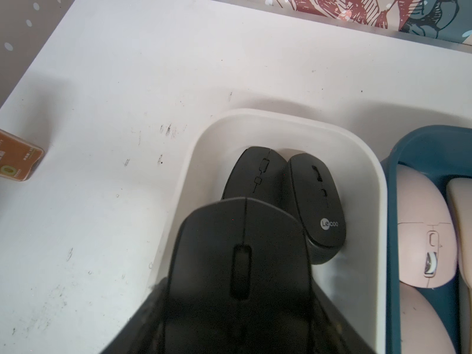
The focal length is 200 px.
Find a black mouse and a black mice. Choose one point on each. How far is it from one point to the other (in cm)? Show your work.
Black mouse: at (254, 180), depth: about 19.4 cm
Black mice: at (309, 194), depth: about 17.5 cm
Gap in the image plane: about 4.8 cm
Depth gap = 19.4 - 17.5 = 1.9 cm
Total distance = sqrt(gap in the image plane^2 + depth gap^2) = sqrt(4.8^2 + 1.9^2) = 5.2 cm
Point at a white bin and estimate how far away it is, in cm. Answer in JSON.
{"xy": [351, 277], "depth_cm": 16.1}
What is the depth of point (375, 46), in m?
0.28
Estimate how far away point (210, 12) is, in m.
0.31
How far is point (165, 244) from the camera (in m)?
0.15
